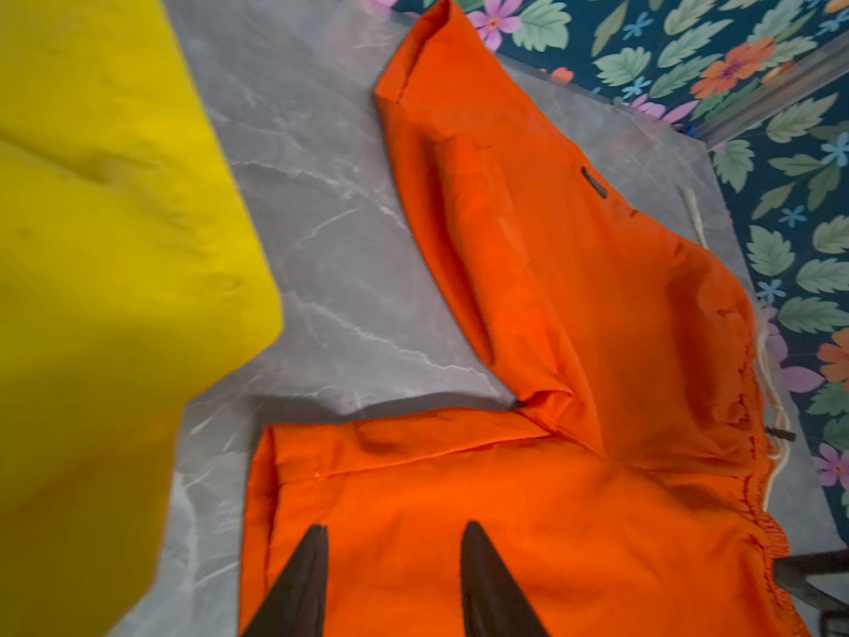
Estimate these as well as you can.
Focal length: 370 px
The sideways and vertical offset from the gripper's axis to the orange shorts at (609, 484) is 165 mm to the right and 137 mm down.
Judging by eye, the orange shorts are 284 mm from the camera.
